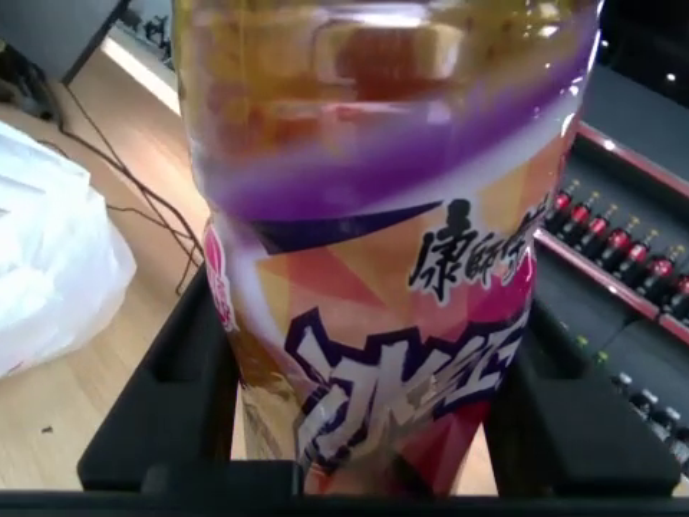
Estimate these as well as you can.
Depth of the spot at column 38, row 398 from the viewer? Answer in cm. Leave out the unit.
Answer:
27.1
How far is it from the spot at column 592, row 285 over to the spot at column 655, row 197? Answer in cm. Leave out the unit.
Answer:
36.9
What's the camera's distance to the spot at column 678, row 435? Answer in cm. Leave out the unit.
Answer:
147.7
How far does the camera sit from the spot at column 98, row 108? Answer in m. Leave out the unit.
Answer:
0.630
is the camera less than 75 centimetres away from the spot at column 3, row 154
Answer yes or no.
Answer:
Yes.
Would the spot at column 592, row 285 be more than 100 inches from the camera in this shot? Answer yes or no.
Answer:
No.
